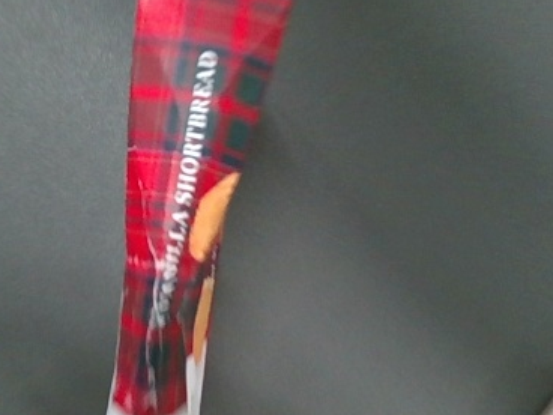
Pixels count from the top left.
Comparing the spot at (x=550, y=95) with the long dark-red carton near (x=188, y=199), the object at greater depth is the spot at (x=550, y=95).
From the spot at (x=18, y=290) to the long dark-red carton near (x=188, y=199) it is 133 mm.
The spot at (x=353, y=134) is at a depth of 278 mm.
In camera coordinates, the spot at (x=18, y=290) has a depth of 240 mm.
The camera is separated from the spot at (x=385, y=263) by 282 mm.
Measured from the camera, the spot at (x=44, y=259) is 243 mm away.
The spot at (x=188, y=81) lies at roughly 147 mm from the camera.
